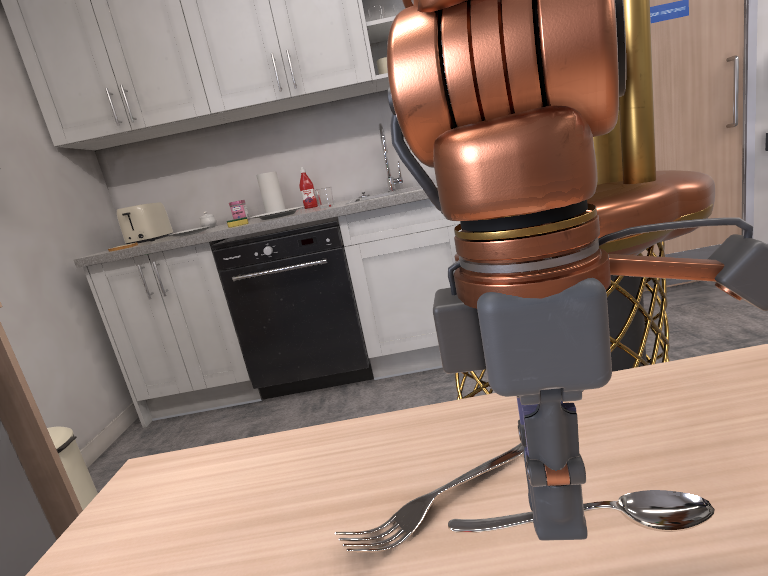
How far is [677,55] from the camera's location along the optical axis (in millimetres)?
2383

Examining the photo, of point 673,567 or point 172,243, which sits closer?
point 673,567

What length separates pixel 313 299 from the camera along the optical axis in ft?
6.822

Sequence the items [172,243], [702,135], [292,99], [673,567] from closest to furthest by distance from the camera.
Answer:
[673,567], [172,243], [292,99], [702,135]

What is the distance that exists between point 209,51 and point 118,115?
546 mm

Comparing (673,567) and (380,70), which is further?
(380,70)

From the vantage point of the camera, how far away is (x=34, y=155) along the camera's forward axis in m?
2.022

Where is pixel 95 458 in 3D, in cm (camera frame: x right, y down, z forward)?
(-134.3, 79.4, 202.5)

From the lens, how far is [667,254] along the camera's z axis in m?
2.655

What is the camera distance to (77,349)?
2.058m

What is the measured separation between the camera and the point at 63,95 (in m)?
2.092

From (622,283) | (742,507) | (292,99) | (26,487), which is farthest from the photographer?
(292,99)

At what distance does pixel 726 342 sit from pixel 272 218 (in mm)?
2152

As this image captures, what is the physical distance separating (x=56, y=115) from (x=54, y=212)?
0.476m

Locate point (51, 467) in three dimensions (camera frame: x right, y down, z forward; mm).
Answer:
(-856, 462, 1120)

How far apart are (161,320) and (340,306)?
87.3cm

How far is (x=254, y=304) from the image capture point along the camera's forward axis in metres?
2.082

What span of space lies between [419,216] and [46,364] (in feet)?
5.737

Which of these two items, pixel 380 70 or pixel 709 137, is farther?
pixel 709 137

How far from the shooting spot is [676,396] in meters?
0.424

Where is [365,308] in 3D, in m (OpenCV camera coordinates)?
(-0.090, 0.099, 2.106)

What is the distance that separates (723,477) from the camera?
12.60 inches

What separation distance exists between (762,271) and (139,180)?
2.871 m
